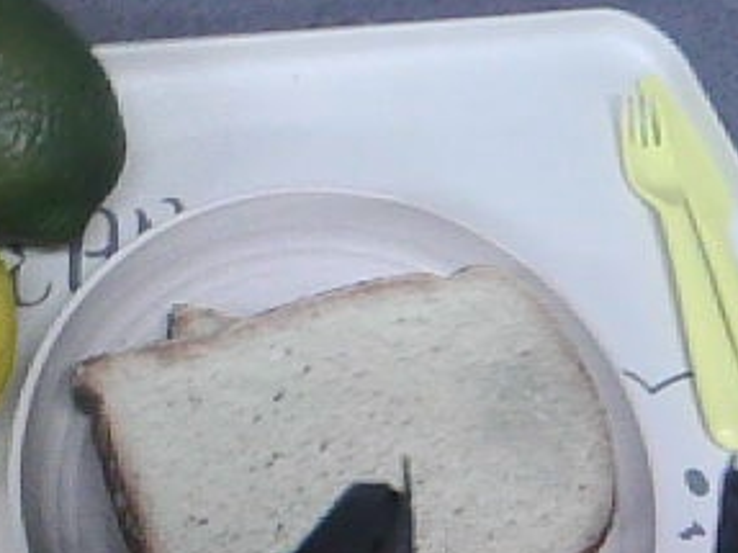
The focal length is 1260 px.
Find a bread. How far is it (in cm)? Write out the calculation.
Pixel: (235, 425)
Edge pixels: (125, 532), (604, 423)
Apparent size = √((604 - 125)² + (532 - 423)²) = 491 px
True size ≈ 13.6 cm
Depth = focal length · true size / apparent size = 1260 · 13.6 / 491 = 34.9 cm
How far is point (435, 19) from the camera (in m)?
0.510
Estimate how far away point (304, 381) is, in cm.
34.9
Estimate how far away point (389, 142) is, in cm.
46.8
